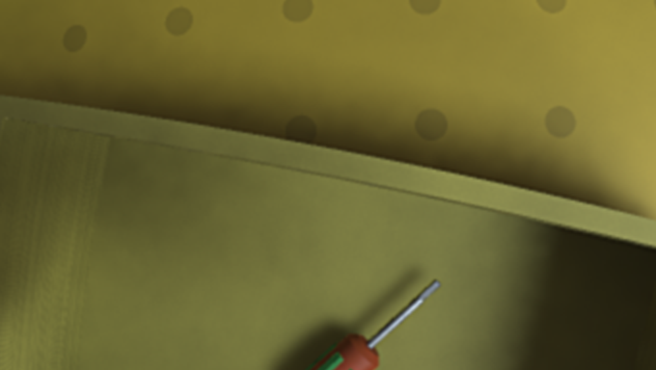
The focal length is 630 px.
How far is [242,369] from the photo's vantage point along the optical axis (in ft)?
0.891

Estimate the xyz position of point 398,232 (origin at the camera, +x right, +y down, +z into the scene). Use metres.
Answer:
(0.029, 0.020, 0.263)

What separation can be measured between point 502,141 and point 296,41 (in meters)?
0.099

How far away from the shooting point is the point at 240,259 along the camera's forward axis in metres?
0.273

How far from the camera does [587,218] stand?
0.568ft

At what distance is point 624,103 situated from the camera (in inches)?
10.00

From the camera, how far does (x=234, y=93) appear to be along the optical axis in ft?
0.913

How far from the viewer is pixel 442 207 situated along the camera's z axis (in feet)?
0.857

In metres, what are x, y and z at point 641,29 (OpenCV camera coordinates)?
(0.137, -0.073, 0.254)

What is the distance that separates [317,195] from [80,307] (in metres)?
0.124

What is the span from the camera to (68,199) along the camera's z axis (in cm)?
25.5

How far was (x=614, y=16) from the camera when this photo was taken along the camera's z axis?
0.838 ft
